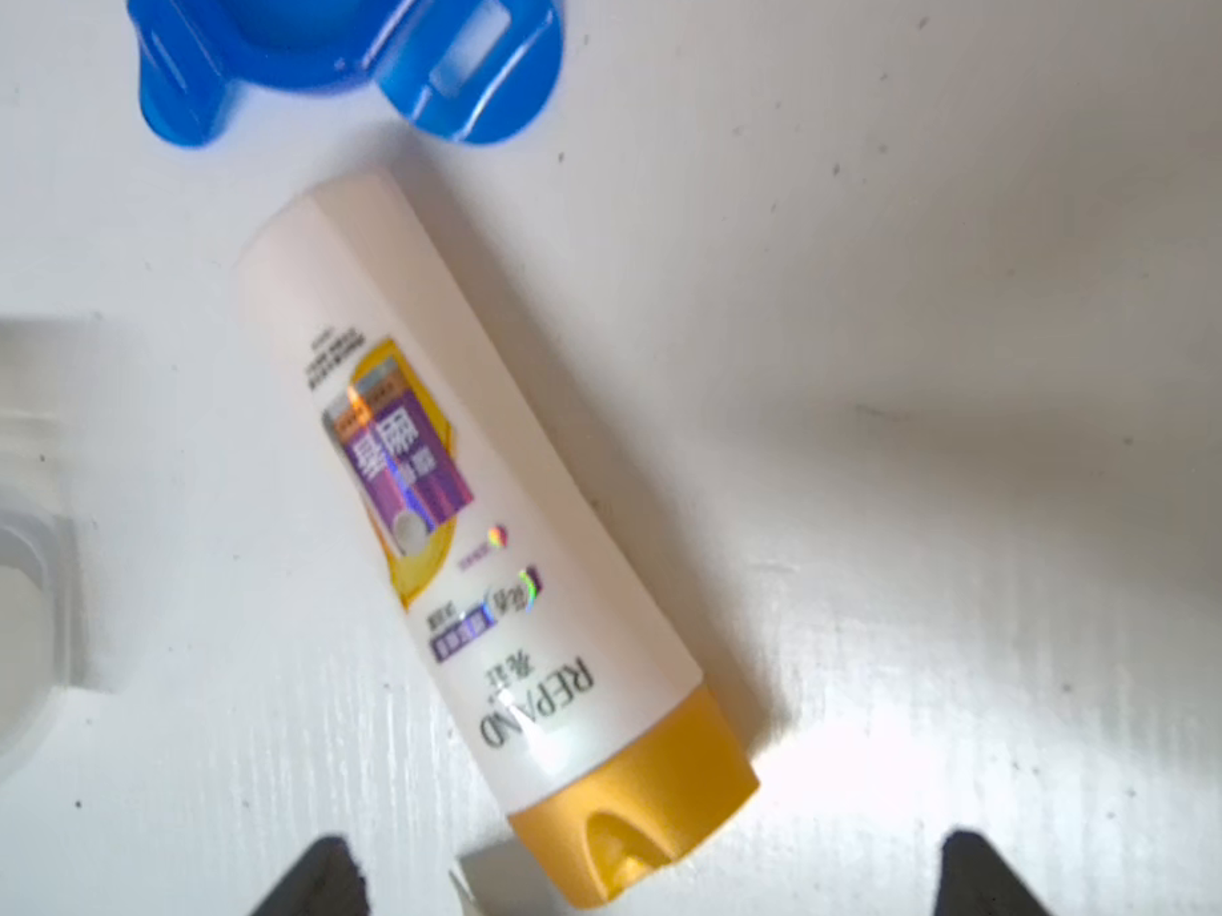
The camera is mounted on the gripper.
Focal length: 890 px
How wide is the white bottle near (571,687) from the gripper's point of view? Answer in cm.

It's about 3.4 cm across.

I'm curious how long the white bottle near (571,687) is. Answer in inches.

4.6 in or so.

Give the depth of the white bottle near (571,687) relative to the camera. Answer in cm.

Looks like 13.8 cm.

